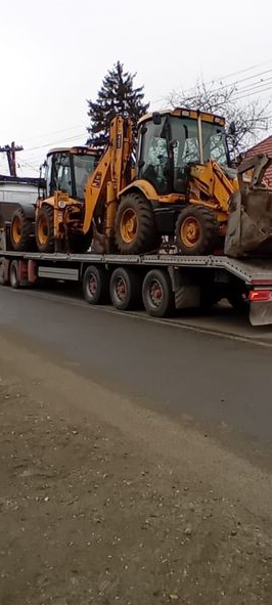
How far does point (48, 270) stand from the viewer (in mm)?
15751

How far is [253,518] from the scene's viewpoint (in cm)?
316

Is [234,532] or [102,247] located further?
[102,247]

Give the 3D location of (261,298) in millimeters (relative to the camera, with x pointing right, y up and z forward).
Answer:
(1929, 70, 8578)

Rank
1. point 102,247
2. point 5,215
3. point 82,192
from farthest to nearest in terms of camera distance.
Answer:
1. point 5,215
2. point 82,192
3. point 102,247

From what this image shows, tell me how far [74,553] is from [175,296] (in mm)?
7631

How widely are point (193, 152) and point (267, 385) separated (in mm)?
6511

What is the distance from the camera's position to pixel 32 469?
385cm

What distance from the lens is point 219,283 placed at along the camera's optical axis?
10.9 meters

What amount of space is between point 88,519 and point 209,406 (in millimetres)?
2188

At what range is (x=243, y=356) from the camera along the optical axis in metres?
7.15

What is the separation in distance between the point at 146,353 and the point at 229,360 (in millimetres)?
1131

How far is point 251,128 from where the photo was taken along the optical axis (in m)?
27.1

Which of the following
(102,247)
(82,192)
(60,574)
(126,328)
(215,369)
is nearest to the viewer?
(60,574)

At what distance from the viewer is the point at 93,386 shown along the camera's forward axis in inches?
231

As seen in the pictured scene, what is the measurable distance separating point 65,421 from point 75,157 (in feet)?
39.2

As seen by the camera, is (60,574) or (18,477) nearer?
(60,574)

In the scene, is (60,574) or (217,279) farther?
(217,279)

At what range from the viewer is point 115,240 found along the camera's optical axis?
12.7 meters

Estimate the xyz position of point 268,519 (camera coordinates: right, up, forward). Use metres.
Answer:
(0.72, -1.17, 3.15)

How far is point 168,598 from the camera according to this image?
250 centimetres

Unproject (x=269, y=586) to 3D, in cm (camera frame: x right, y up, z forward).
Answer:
(59, -123, 256)

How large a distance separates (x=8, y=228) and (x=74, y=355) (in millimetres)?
12078
